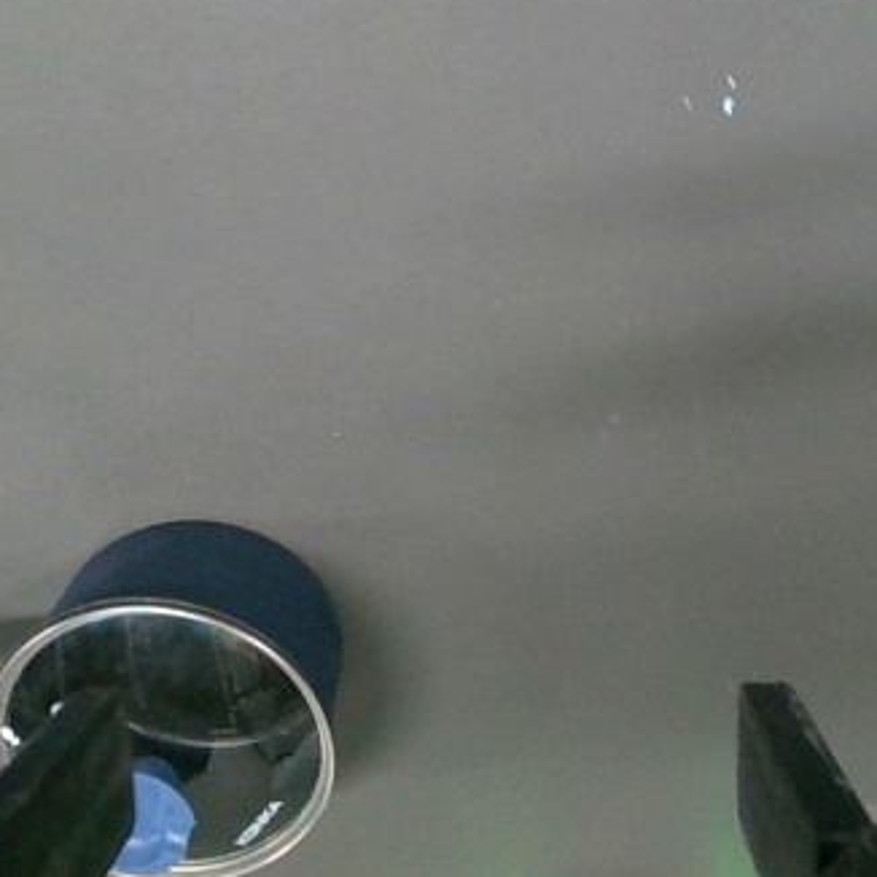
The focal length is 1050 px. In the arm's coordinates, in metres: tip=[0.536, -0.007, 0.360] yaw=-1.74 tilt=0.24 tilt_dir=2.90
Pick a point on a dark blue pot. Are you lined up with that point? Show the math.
Dark blue pot: pixel (227, 563)
Spot straight below the gripper: (493, 246)
Gap right in the picture: about -0.140 m
Gap up in the picture: about -0.160 m
Picture right, in the arm's axes = (cos(yaw), sin(yaw)) = (cos(-1.74), sin(-1.74)) = (-0.168, -0.986)
Picture up, in the arm's axes = (-sin(yaw), cos(yaw)) = (0.986, -0.168)
Move = gap right * picture right + gap up * picture up = -0.140 * (-0.168, -0.986) + (-0.160) * (0.986, -0.168) = (-0.134, 0.165) m
Target = tip + move = (0.536, -0.007) + (-0.134, 0.165) = (0.402, 0.158) m
Distance to move = sqrt((-0.134)^2 + 0.165^2) = 0.213 m
Lined up (within 0.02 m)? 0.213 >= 0.02, so no
